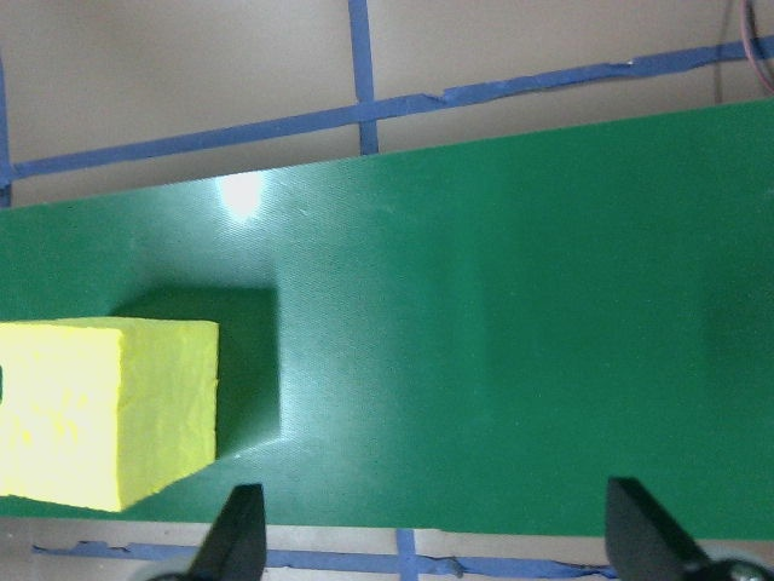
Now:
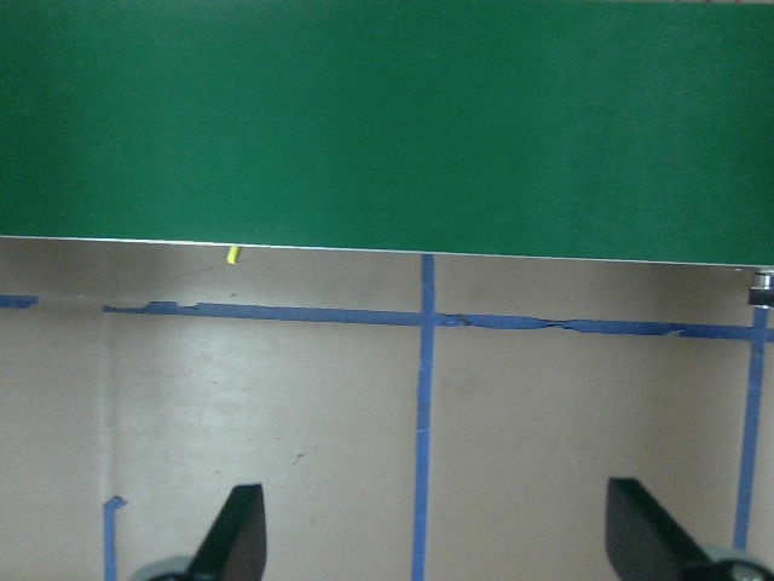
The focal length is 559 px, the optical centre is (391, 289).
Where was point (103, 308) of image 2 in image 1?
[33, 548]
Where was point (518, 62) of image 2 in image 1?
[447, 239]
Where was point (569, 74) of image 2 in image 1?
[528, 248]
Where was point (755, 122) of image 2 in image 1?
out of view
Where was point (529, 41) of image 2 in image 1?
[459, 207]
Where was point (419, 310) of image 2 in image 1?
[394, 551]
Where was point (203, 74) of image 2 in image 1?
[50, 303]
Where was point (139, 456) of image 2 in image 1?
out of view
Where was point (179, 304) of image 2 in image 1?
[109, 544]
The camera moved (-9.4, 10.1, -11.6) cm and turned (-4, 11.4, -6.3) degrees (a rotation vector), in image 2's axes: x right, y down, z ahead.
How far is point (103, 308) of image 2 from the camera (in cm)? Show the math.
In image 1: (33, 548)
Lens distortion: small
Without the rotation = (33, 548) rotated by (4, -11.4, 6.3) degrees = (-165, 489)
Disparity in x = -165 - 103 = -268 px
Pixels from centre = -165 - 391 = -556 px
Depth = (focal length × move right - pixels from centre × move ahead) / disparity = (559 × (-9.4) - (-556) × (-11.6)) / (-268) = (-5254.6 - 6449.6) / (-268) = -11704.2 / (-268) = 43.7 cm
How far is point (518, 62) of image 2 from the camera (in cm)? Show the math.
In image 1: (447, 239)
Lens distortion: small
Without the rotation = (447, 239) rotated by (4, -11.4, 6.3) degrees = (343, 200)
Disparity in x = 343 - 518 = -175 px
Pixels from centre = 343 - 391 = -48 px
Depth = (focal length × move right - pixels from centre × move ahead) / disparity = (559 × (-9.4) - (-48) × (-11.6)) / (-175) = (-5254.6 - 556.8) / (-175) = -5811.4 / (-175) = 33.2 cm
